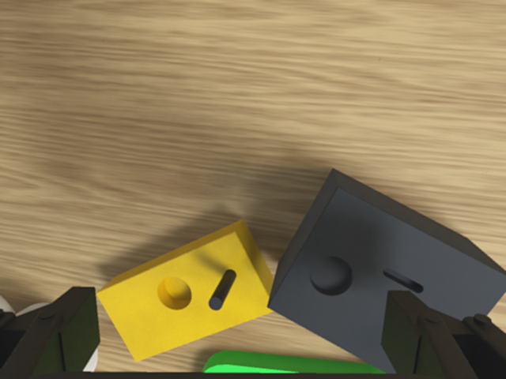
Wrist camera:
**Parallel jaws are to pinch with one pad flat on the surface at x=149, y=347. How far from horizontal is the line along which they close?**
90 degrees

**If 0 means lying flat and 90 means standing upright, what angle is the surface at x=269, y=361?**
90 degrees

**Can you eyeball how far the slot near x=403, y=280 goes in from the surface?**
6 mm

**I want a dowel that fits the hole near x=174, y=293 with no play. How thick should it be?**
21 mm

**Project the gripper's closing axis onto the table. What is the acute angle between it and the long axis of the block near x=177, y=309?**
28 degrees

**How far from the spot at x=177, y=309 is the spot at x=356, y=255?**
113 mm

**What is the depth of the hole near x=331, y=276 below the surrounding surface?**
5 mm

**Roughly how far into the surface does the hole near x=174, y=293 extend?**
11 mm

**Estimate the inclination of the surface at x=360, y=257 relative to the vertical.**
90 degrees

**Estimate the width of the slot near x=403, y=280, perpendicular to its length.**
4 mm

